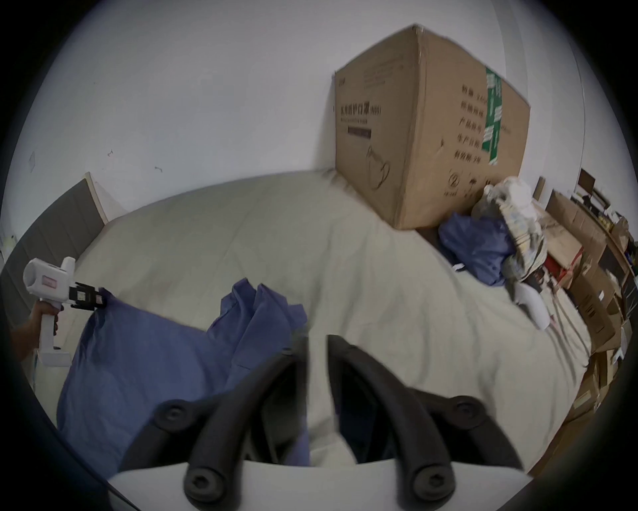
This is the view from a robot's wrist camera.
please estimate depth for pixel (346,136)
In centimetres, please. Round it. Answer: about 65 cm
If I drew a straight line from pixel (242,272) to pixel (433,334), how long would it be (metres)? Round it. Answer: about 0.34 m
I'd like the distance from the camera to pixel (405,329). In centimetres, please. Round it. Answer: about 24 cm
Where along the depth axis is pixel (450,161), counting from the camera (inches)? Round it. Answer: about 13 in
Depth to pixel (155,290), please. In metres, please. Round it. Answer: about 0.29 m
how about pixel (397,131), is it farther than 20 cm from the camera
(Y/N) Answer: Y
